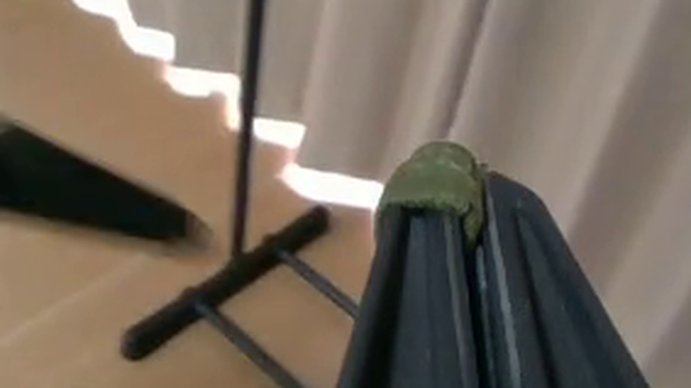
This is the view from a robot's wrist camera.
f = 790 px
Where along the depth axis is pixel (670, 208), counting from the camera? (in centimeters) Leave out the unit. 91.8
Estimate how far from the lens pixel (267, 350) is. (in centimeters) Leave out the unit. 106.6
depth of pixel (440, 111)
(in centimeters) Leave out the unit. 107.7
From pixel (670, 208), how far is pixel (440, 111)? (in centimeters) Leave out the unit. 32.5
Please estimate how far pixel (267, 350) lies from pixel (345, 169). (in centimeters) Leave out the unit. 32.7
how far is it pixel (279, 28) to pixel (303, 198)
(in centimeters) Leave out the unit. 26.4
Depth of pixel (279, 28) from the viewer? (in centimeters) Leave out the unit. 120.2
